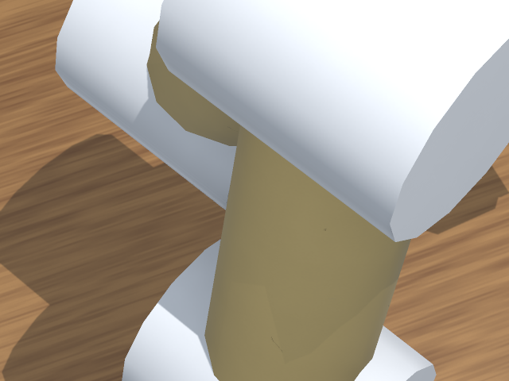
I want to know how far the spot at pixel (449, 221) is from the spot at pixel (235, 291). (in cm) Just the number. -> 35.1
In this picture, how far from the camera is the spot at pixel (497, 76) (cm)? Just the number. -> 51.0
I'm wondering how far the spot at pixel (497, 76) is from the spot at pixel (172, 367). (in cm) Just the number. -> 22.7
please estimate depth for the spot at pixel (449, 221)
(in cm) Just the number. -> 95.7
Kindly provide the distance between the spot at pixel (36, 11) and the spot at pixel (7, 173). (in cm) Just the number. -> 10.7
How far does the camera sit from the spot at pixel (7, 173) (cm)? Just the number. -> 97.3
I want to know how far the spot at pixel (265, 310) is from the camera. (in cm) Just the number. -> 61.8
